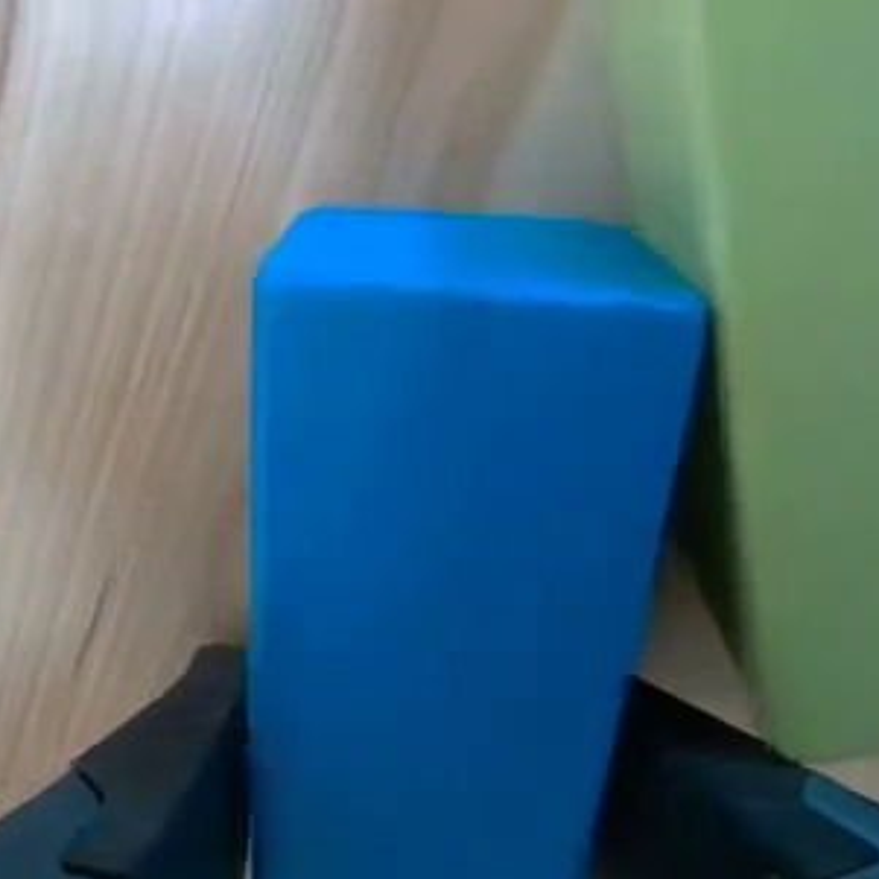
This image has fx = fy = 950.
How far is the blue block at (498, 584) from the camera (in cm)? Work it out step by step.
Real size ≈ 3.1 cm
Opposite edges: (253, 572), (649, 593)
Size in the image = √((649 − 253)² + (593 − 572)²) = 397 px
Depth = focal length × real size / size in the image = 950 × 3.1 / 397 = 7.4 cm
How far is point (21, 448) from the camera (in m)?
0.099
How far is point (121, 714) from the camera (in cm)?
11.3
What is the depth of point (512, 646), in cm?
7.6
